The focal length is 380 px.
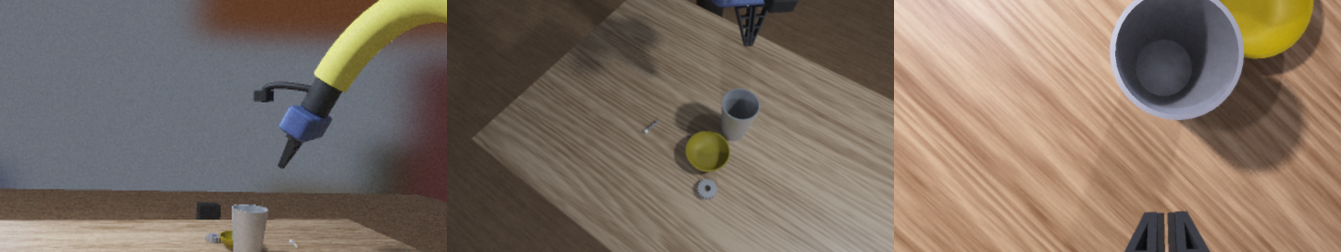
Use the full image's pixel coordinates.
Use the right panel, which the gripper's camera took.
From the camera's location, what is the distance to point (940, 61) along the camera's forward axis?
0.338 m

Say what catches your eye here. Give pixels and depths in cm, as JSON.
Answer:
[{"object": "cup", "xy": [1176, 51], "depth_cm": 32.3}]

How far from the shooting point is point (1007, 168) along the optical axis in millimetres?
342

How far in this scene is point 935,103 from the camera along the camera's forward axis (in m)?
0.341

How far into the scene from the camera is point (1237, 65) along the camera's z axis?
0.215 m

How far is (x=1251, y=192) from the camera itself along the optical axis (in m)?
0.333
